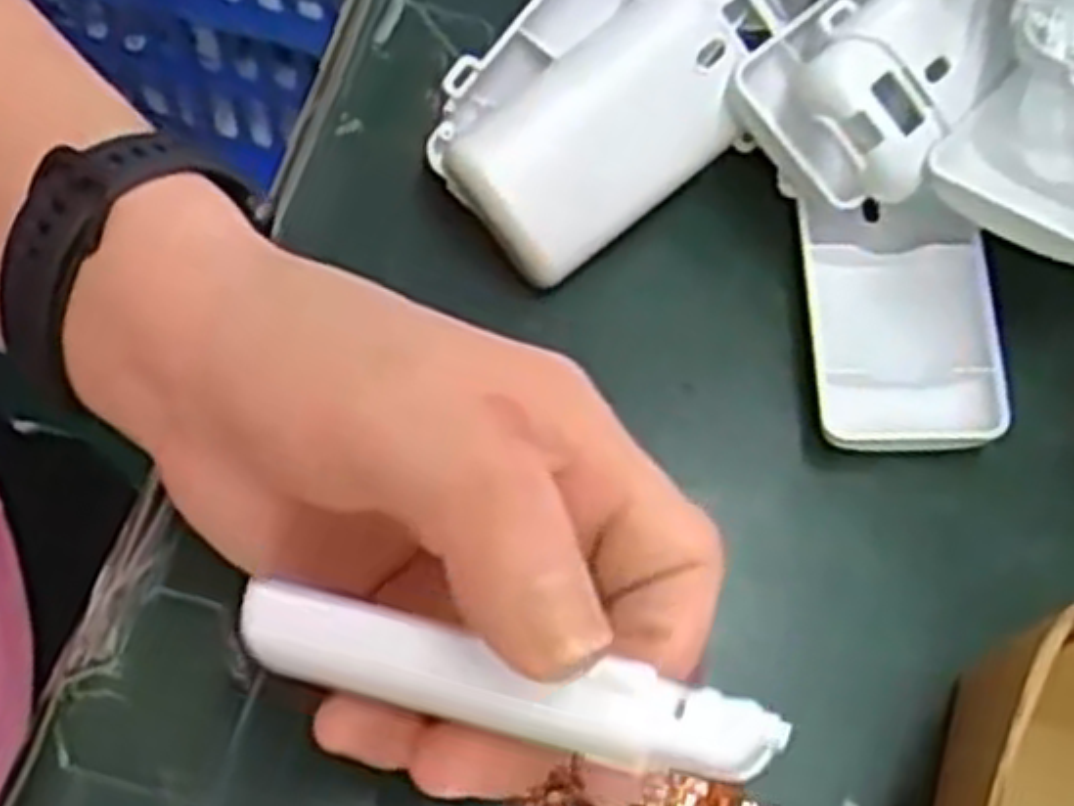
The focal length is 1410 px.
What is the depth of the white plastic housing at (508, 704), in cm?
24.0
